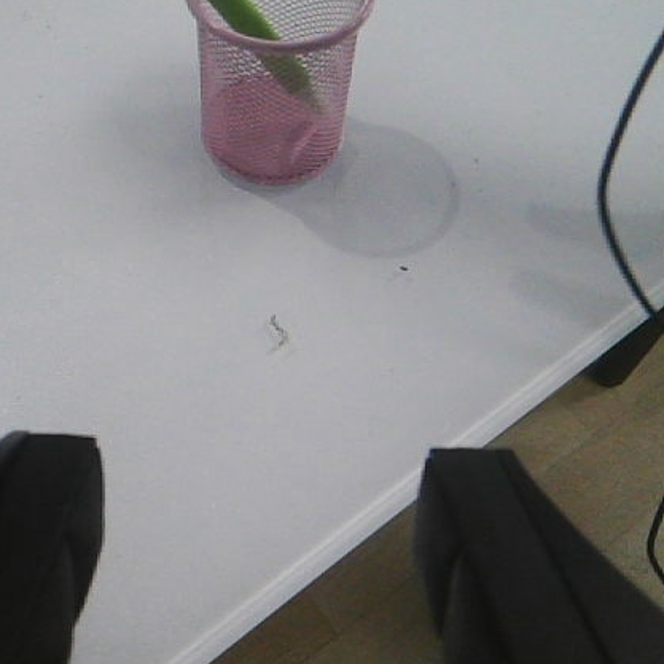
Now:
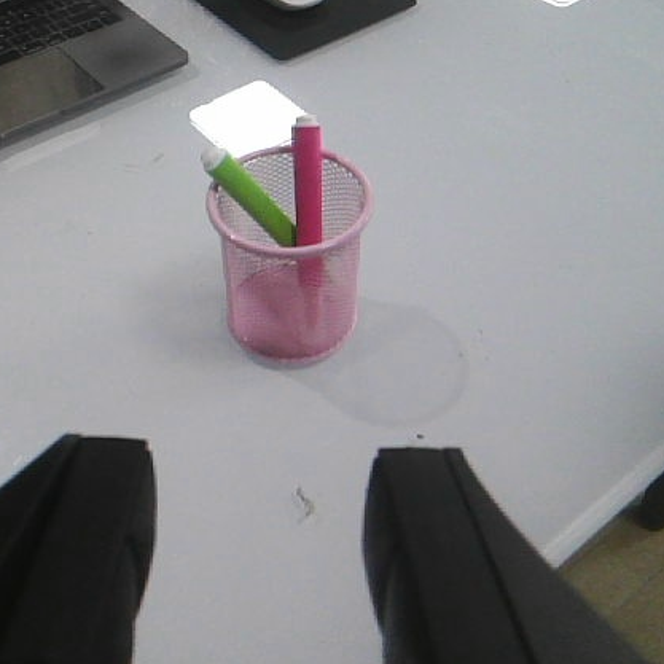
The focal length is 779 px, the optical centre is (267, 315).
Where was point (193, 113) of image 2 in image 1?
out of view
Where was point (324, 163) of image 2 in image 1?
out of view
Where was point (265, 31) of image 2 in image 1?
out of view
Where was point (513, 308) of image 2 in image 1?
[513, 139]
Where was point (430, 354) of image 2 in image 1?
[421, 184]
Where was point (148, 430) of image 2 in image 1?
[113, 249]
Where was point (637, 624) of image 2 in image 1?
[581, 472]
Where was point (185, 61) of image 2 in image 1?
out of view
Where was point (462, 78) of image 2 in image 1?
out of view
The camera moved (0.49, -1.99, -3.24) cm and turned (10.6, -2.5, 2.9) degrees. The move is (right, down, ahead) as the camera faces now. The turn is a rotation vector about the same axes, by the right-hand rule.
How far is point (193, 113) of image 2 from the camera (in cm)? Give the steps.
In image 1: out of view, so can't triangulate
Depth by eye ≈ 64.4 cm
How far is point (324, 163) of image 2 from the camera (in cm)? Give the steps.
In image 1: out of view, so can't triangulate
Depth by eye ≈ 44.1 cm
